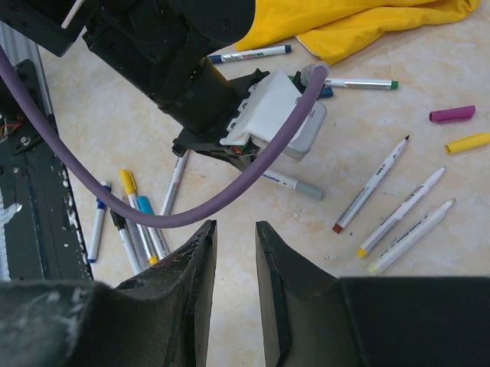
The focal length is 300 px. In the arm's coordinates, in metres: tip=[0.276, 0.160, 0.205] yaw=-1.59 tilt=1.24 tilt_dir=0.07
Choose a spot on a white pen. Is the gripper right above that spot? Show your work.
White pen: pixel (421, 191)
Where the gripper would land: (283, 265)
Offset right in the picture ≈ 0.146 m
Offset up in the picture ≈ 0.069 m
Picture right, in the arm's axes = (cos(yaw), sin(yaw)) = (cos(-1.59), sin(-1.59)) = (-0.019, -1.000)
Picture up, in the arm's axes = (-sin(yaw), cos(yaw)) = (1.000, -0.019)
Move = offset right · picture right + offset up · picture up = 0.146 · (-0.019, -1.000) + 0.069 · (1.000, -0.019) = (0.066, -0.147) m
Goal = tip + move = (0.276, 0.160) + (0.066, -0.147) = (0.342, 0.013) m
Distance to move = √(0.066² + (-0.147)²) = 0.161 m
Lined up (within 0.02 m)? 0.161 ≥ 0.02, so no
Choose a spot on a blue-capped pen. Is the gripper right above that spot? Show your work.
Blue-capped pen: pixel (93, 254)
Where the gripper would land: (283, 265)
Offset right in the picture ≈ -0.245 m
Offset up in the picture ≈ 0.019 m
Picture right, in the arm's axes = (cos(yaw), sin(yaw)) = (cos(-1.59), sin(-1.59)) = (-0.019, -1.000)
Picture up, in the arm's axes = (-sin(yaw), cos(yaw)) = (1.000, -0.019)
Move = offset right · picture right + offset up · picture up = -0.245 · (-0.019, -1.000) + 0.019 · (1.000, -0.019) = (0.024, 0.245) m
Goal = tip + move = (0.276, 0.160) + (0.024, 0.245) = (0.300, 0.405) m
Distance to move = √(0.024² + 0.245²) = 0.246 m
Lined up (within 0.02 m)? 0.246 ≥ 0.02, so no
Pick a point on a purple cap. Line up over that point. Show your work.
Purple cap: pixel (460, 114)
Where the gripper would land: (283, 265)
Offset right in the picture ≈ 0.198 m
Offset up in the picture ≈ 0.151 m
Picture right, in the arm's axes = (cos(yaw), sin(yaw)) = (cos(-1.59), sin(-1.59)) = (-0.019, -1.000)
Picture up, in the arm's axes = (-sin(yaw), cos(yaw)) = (1.000, -0.019)
Move = offset right · picture right + offset up · picture up = 0.198 · (-0.019, -1.000) + 0.151 · (1.000, -0.019) = (0.147, -0.201) m
Goal = tip + move = (0.276, 0.160) + (0.147, -0.201) = (0.423, -0.041) m
Distance to move = √(0.147² + (-0.201)²) = 0.249 m
Lined up before moving (within 0.02 m)? 0.249 ≥ 0.02, so no
